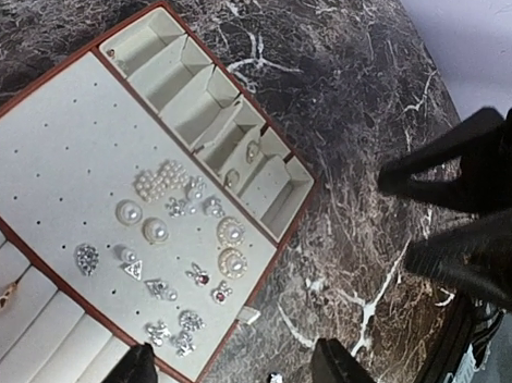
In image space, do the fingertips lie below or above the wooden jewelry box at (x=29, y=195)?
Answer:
Below
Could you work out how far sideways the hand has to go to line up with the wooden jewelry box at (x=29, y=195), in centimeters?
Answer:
Left: 9 cm
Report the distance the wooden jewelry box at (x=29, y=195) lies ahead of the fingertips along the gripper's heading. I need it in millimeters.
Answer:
Approx. 60 mm
